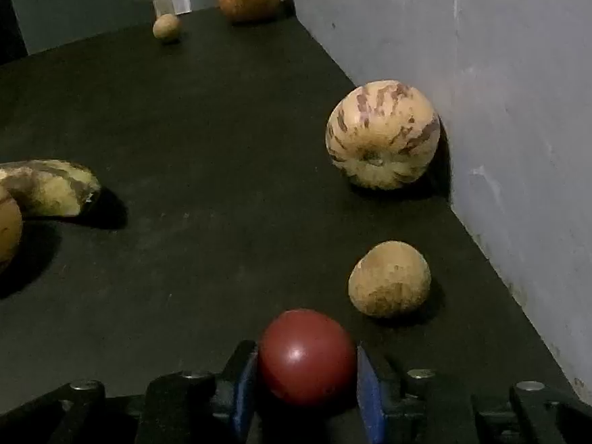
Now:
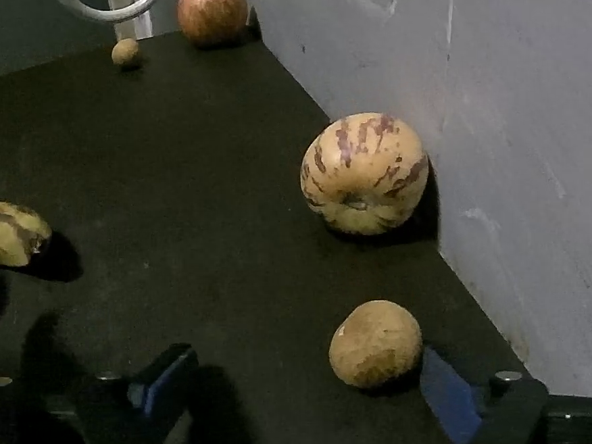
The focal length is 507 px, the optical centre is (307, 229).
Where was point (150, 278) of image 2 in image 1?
[190, 229]
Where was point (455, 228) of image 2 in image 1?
[463, 185]
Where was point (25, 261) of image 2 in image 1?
[77, 210]
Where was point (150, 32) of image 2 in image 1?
[188, 8]
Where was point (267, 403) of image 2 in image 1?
hidden
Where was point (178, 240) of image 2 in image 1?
[216, 196]
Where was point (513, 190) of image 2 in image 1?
[511, 151]
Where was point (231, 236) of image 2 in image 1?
[263, 193]
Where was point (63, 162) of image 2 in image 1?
[109, 129]
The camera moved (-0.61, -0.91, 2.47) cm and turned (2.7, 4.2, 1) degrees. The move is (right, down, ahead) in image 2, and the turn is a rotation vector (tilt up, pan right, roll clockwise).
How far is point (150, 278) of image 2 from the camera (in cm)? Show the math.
Match in image 1: (190, 229)
Lens distortion: too large to triangulate
Depth ≈ 21.2 cm
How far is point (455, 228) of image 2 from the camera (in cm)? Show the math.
Match in image 1: (463, 185)
Lens distortion: too large to triangulate
Depth ≈ 20.5 cm
